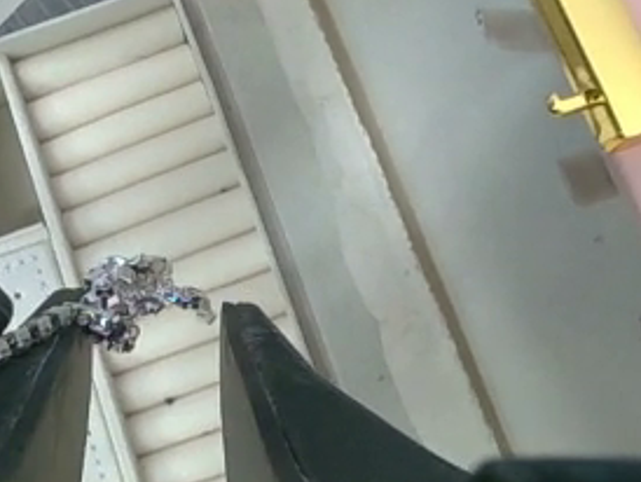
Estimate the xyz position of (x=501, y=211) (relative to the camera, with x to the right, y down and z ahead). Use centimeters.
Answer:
(3.5, -0.6, 18.8)

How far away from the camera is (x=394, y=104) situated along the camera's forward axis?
225mm

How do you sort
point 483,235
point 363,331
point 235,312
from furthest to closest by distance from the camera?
point 363,331 > point 483,235 > point 235,312

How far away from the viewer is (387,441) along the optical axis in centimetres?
9.1

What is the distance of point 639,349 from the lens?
0.501ft

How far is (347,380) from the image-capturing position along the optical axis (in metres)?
0.27

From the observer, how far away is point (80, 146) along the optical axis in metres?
0.29

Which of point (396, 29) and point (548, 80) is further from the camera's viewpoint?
point (396, 29)

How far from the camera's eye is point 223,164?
29.4 centimetres

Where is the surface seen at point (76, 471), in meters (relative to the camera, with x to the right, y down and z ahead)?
(-0.034, 0.032, 0.126)

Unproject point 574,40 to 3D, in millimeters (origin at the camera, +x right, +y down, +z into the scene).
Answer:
(29, -24, 114)

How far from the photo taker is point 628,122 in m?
0.11

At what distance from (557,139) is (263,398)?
0.257ft

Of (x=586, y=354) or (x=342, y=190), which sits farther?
(x=342, y=190)

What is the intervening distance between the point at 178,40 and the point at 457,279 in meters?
0.13

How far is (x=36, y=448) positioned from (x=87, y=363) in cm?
5.1

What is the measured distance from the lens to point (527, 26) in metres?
0.15

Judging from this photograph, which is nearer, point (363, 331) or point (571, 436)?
point (571, 436)

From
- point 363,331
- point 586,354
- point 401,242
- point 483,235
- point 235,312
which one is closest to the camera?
point 235,312

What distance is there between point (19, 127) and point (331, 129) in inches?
4.24

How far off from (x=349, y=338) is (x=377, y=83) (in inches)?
3.08

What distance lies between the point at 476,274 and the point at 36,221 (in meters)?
0.15

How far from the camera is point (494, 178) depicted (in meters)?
0.19
